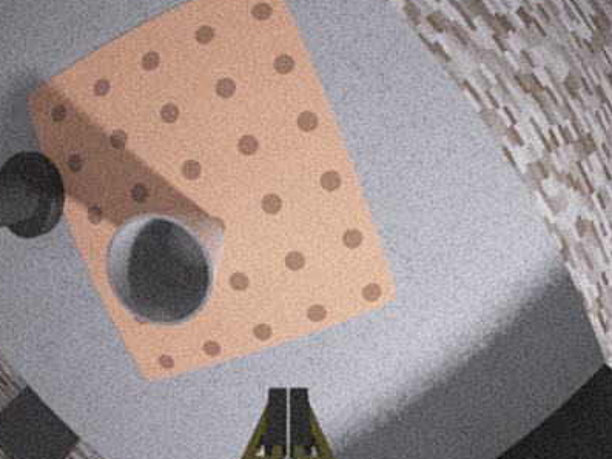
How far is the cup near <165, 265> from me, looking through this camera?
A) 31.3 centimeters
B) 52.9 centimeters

A

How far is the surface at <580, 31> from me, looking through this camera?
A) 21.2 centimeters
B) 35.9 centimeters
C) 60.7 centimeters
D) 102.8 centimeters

D

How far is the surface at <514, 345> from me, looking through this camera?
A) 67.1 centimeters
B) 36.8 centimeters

B

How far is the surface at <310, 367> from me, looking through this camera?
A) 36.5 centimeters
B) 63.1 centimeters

A

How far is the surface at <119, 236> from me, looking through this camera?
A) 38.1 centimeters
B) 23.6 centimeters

B

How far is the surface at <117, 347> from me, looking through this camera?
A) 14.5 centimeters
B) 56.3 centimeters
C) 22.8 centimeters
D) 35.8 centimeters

D

